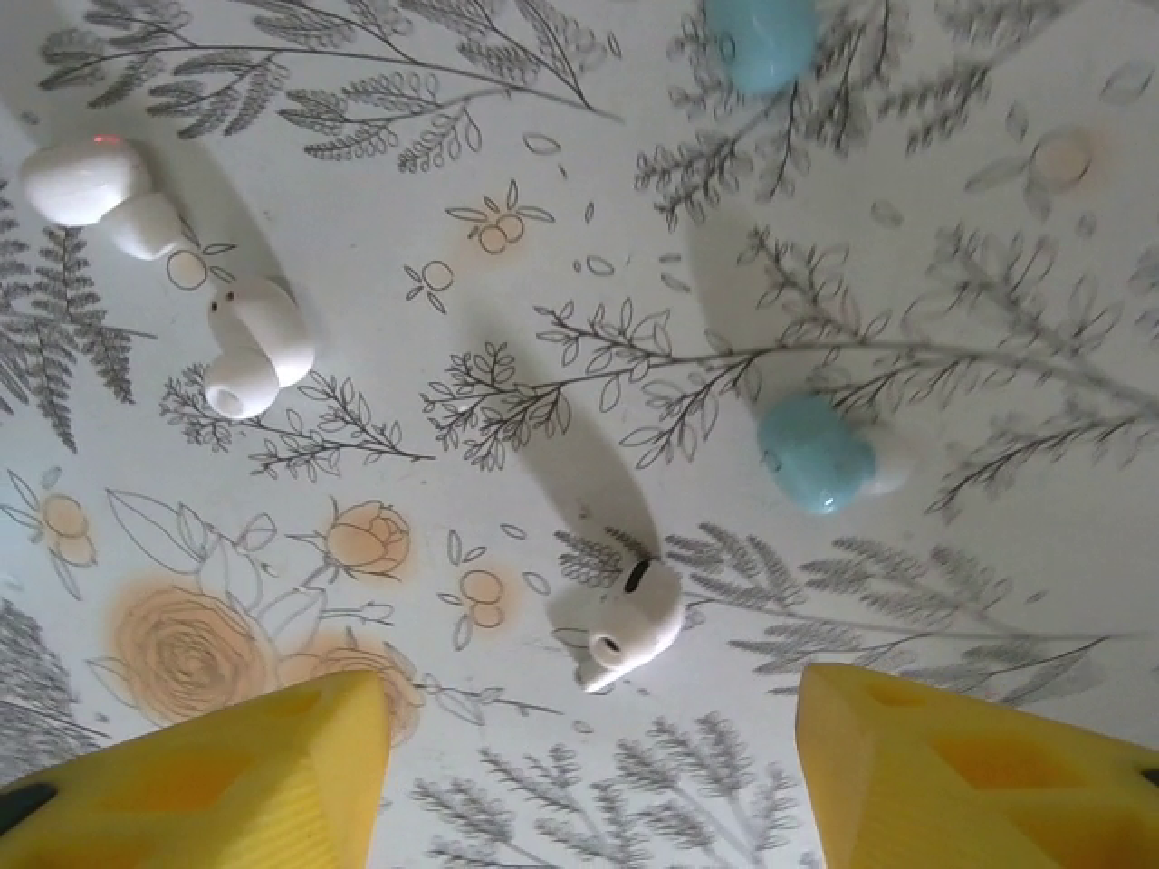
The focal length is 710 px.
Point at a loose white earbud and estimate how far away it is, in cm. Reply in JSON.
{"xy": [627, 625], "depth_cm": 12.7}
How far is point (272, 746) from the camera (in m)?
0.070
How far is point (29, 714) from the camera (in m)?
0.175
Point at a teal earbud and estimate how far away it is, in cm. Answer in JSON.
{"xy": [815, 453], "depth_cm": 11.9}
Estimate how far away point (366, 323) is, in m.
0.138
